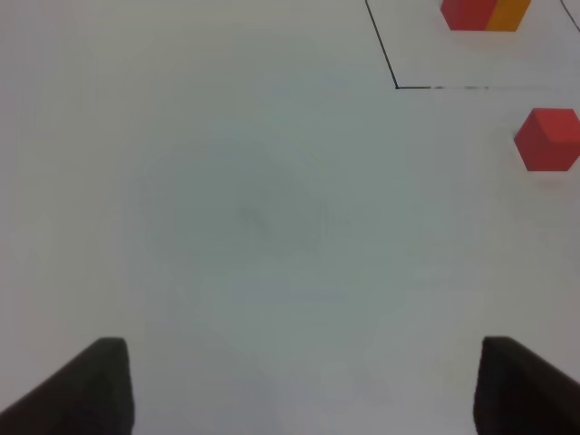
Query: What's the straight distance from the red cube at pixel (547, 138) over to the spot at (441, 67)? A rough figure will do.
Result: approx. 0.15 meters
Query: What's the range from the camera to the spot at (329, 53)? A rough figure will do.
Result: approx. 0.57 meters
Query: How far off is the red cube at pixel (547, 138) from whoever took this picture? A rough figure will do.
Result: approx. 0.46 meters
